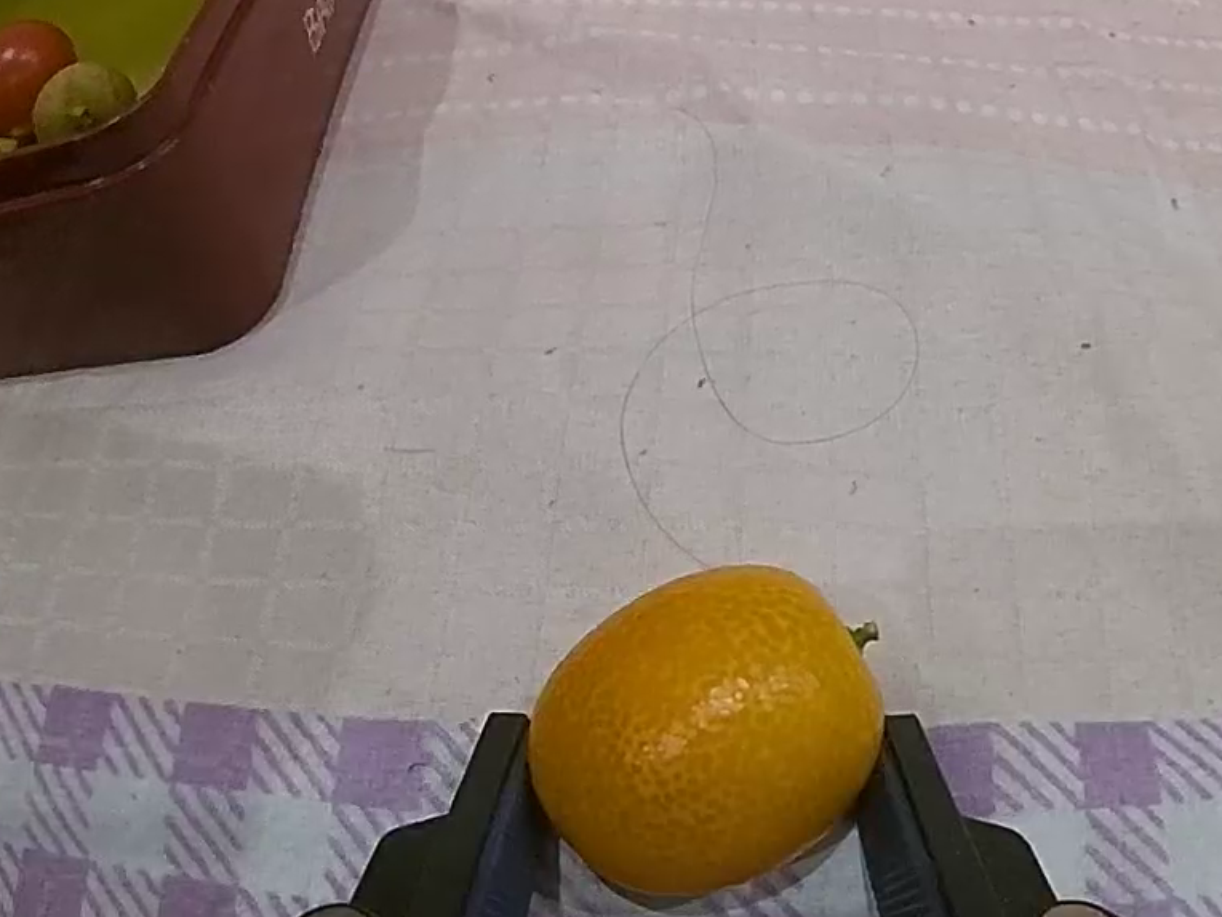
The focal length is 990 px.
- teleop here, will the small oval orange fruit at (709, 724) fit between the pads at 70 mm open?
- yes
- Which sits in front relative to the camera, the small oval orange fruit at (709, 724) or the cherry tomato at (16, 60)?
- the small oval orange fruit
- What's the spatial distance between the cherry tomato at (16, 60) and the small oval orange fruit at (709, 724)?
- about 219 mm
